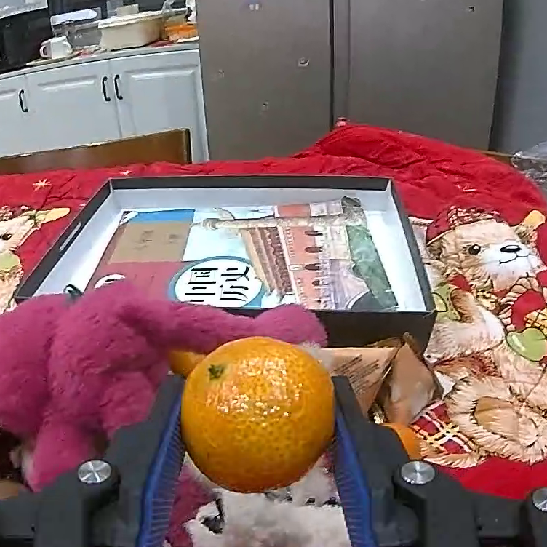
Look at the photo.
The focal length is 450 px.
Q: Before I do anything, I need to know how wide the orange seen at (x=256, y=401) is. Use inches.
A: ~1.4 in
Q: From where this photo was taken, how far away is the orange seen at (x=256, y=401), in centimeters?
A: ~9.5 cm
